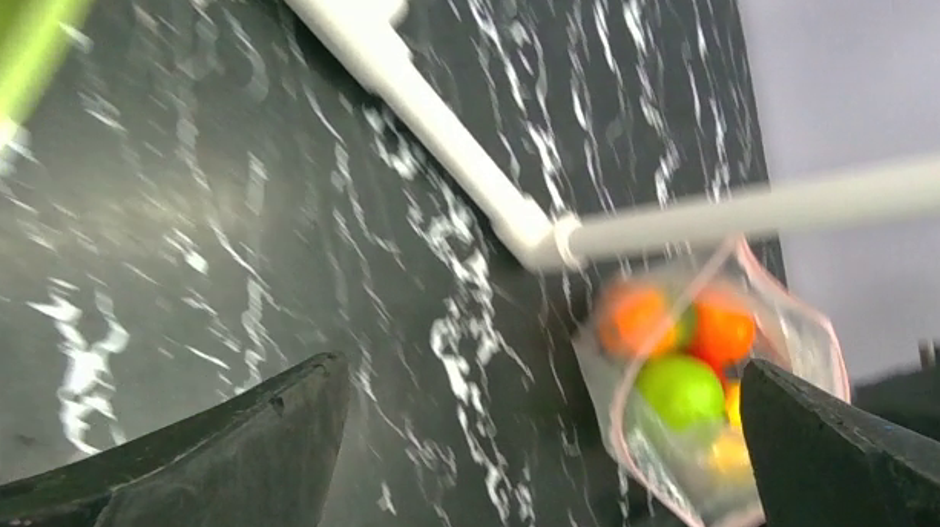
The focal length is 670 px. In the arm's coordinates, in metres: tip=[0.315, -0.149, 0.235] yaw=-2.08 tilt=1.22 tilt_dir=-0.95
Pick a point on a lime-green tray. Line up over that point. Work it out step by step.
Lime-green tray: pixel (0, 2)
Going straight down, the gripper lands at: (168, 368)
Offset right in the image ≈ -0.077 m
Offset up in the image ≈ 0.124 m
Image right, in the arm's axes = (cos(yaw), sin(yaw)) = (cos(-2.08), sin(-2.08)) = (-0.487, -0.873)
Image up, in the arm's axes = (-sin(yaw), cos(yaw)) = (0.873, -0.487)
Move = offset right × image right + offset up × image up = -0.077 × (-0.487, -0.873) + 0.124 × (0.873, -0.487) = (0.146, 0.007) m
Target = tip + move = (0.315, -0.149) + (0.146, 0.007) = (0.461, -0.142) m
Length of the move = √(0.146² + 0.007²) = 0.146 m
Lined up before the move (within 0.02 m)? 0.146 ≥ 0.02, so no
